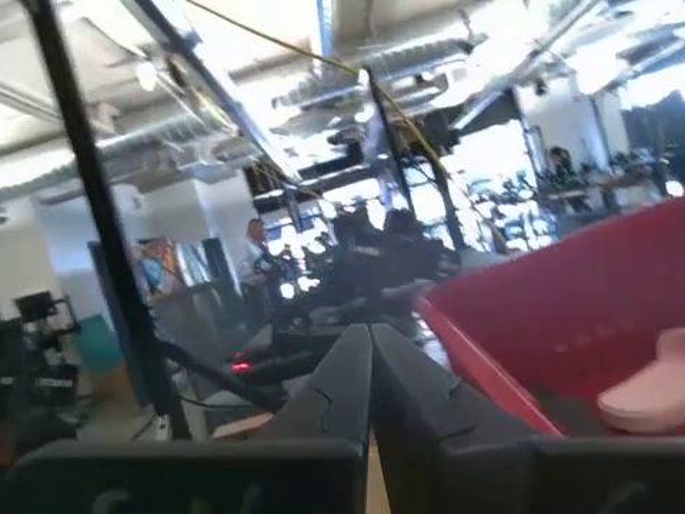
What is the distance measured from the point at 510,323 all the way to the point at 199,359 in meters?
0.503

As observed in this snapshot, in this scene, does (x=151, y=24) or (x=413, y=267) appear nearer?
(x=413, y=267)

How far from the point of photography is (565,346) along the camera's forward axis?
645 mm

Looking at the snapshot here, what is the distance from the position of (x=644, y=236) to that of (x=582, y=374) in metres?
0.210

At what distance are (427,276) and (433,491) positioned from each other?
60.5 cm

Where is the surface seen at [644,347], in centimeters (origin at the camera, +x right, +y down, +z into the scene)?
(41.9, 12.6, 64.5)

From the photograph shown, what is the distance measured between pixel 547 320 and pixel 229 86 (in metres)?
3.158

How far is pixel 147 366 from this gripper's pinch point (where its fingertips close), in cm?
75.9

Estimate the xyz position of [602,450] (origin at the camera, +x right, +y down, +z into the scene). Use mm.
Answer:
(20, 15, 35)

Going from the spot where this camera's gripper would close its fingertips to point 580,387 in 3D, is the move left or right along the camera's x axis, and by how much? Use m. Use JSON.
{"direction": "right", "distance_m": 0.321}

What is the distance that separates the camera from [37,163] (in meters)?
4.623

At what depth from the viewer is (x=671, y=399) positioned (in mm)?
506

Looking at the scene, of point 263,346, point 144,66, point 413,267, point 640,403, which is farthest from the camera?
point 144,66

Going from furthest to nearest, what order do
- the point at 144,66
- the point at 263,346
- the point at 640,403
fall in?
1. the point at 144,66
2. the point at 263,346
3. the point at 640,403

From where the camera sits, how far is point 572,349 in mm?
645

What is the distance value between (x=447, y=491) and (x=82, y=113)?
0.868 meters

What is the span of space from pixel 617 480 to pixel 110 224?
0.840 meters

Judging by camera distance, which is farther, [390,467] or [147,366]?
[147,366]

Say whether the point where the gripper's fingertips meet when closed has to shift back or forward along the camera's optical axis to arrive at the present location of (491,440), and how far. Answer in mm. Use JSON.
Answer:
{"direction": "back", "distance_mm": 52}

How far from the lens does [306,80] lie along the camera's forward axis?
4630 millimetres

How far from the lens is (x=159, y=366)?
2.526 ft

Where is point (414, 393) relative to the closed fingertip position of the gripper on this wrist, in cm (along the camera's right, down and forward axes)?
(0.3, 0.2, -3.8)

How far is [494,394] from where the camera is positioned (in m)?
0.285

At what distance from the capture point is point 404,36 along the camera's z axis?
4569 millimetres

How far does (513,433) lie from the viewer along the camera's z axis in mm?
60

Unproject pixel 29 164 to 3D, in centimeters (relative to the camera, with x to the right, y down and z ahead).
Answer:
(-320.9, -94.5, 460.9)

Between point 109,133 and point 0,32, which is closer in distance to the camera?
point 0,32
